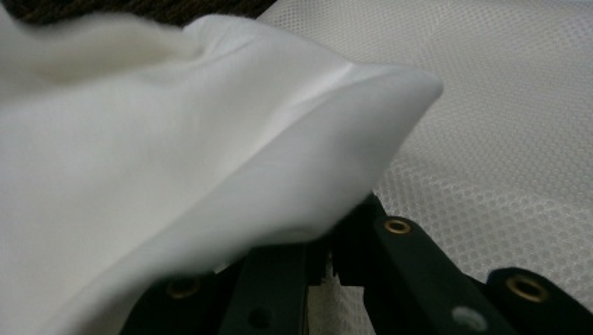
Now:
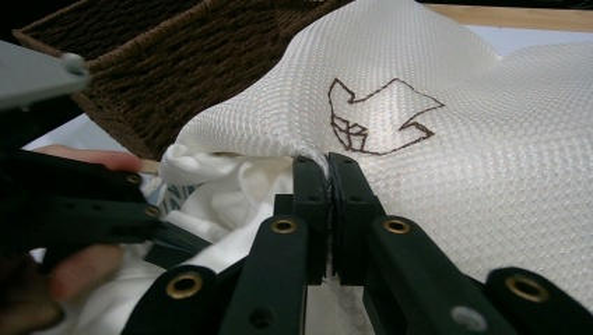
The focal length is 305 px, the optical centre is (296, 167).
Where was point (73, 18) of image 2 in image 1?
out of view
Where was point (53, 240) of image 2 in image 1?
out of view
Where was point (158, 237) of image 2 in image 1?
moved
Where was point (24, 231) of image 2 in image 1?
out of view
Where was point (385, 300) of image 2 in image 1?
on the gripper
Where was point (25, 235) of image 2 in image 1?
out of view
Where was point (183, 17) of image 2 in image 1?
out of view
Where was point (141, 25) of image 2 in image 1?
out of view
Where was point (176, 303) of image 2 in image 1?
on the gripper
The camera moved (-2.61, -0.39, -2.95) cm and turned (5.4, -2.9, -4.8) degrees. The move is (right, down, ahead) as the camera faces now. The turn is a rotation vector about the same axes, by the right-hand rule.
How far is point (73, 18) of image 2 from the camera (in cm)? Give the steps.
In image 1: out of view, so can't triangulate
Depth by eye ≈ 36.9 cm
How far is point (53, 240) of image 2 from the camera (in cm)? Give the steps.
In image 1: out of view, so can't triangulate
Depth by eye ≈ 11.4 cm
